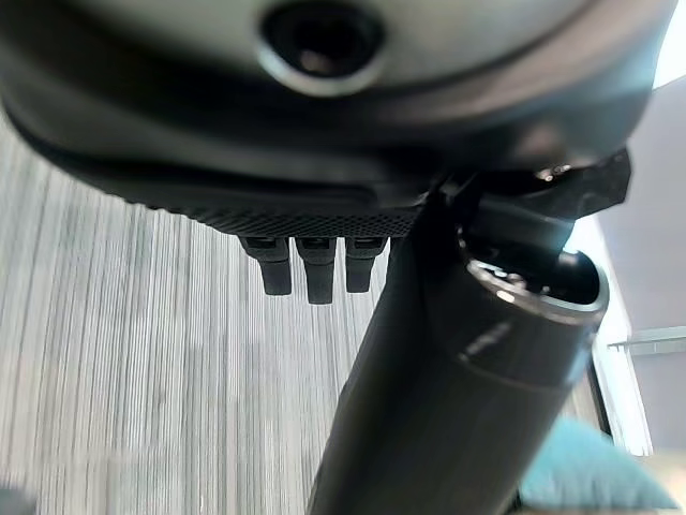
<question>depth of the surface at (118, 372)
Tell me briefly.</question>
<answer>Close to 18.1 inches.</answer>
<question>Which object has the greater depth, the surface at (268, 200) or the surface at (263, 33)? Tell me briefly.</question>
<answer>Looks like the surface at (268, 200).</answer>
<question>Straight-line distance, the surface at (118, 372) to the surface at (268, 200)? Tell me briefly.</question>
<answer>Best guess: 21.1 inches.</answer>
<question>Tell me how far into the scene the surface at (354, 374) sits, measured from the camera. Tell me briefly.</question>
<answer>The camera is 3.3 inches from the surface at (354, 374).</answer>
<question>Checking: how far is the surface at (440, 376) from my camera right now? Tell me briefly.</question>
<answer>I'd say 2.5 inches.</answer>
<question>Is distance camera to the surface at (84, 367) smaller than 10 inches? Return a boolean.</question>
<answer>False</answer>
